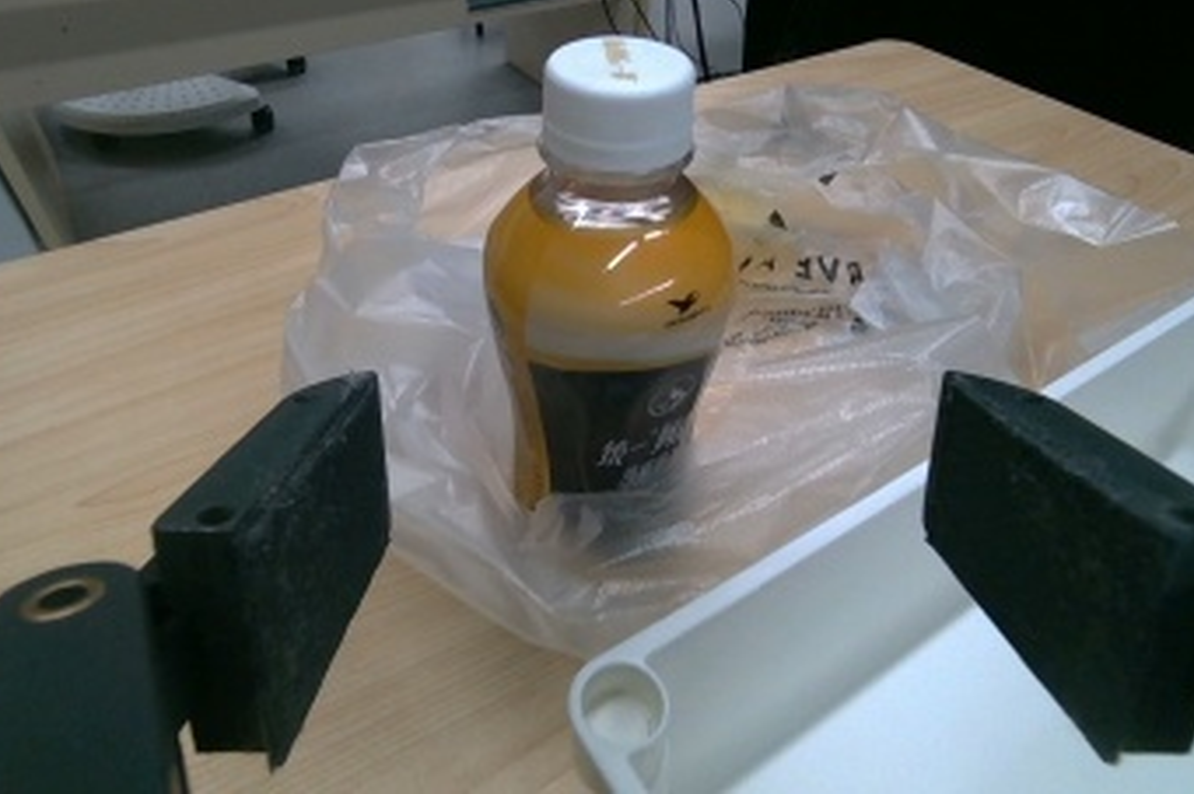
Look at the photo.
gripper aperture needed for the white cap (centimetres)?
3
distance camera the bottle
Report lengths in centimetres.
15
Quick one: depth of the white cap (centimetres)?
14
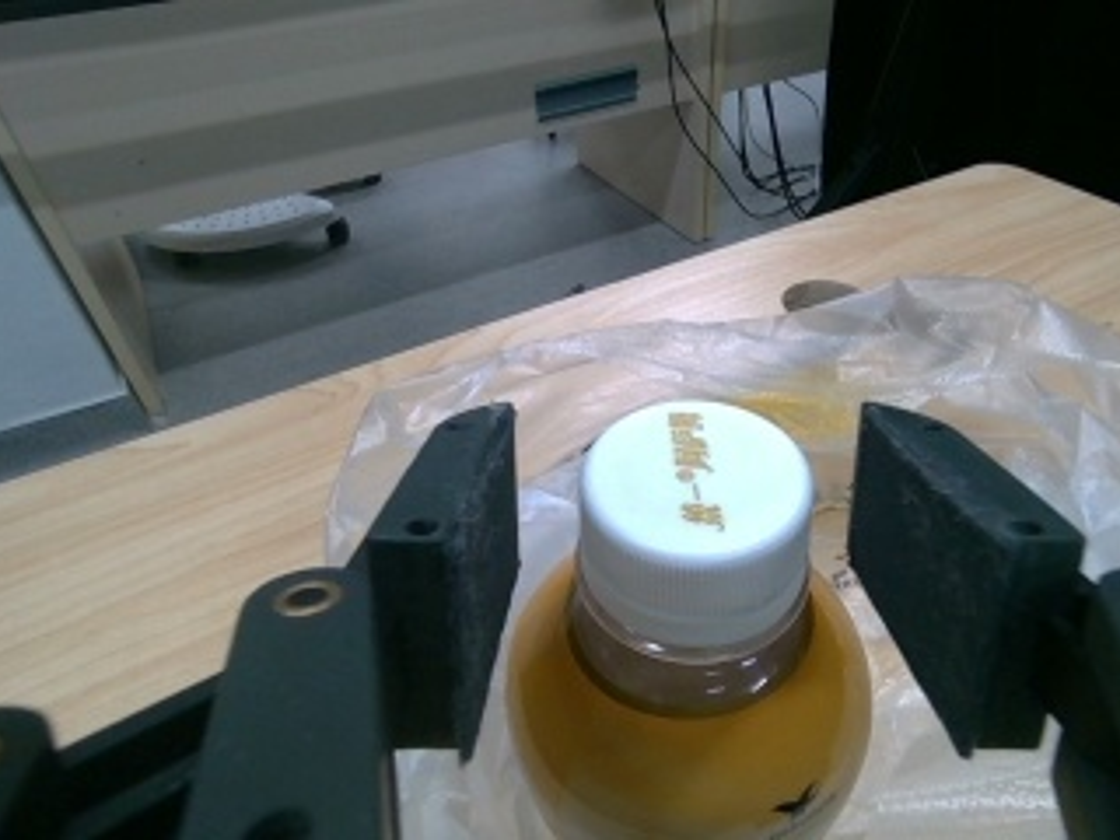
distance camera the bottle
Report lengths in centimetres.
10
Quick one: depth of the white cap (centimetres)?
10
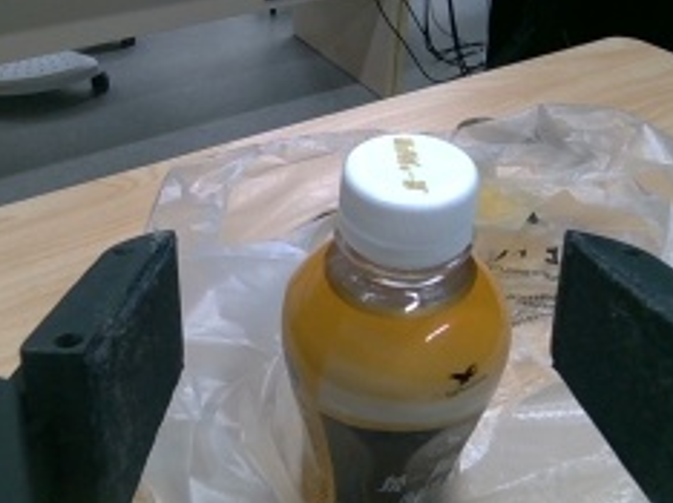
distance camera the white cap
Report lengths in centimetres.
13
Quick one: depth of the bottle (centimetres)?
14
